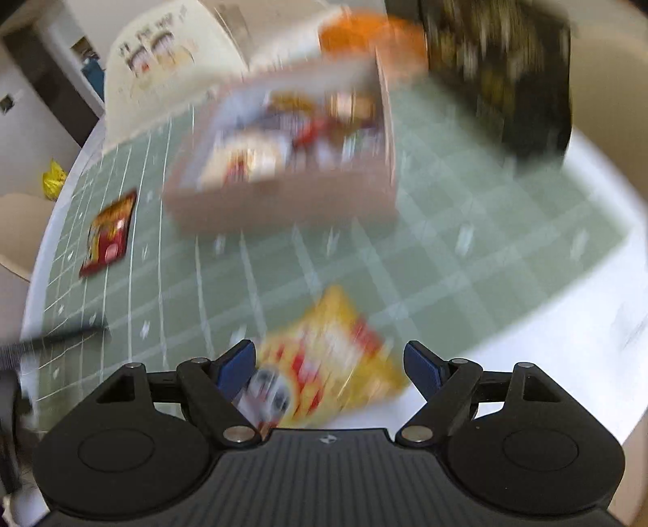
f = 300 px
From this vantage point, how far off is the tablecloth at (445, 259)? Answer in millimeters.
209
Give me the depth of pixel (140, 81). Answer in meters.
0.435
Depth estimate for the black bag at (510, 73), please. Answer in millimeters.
184
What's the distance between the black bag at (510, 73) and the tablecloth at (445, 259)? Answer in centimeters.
18.1
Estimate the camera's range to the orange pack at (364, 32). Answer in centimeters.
29.4
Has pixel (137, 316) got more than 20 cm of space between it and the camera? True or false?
True
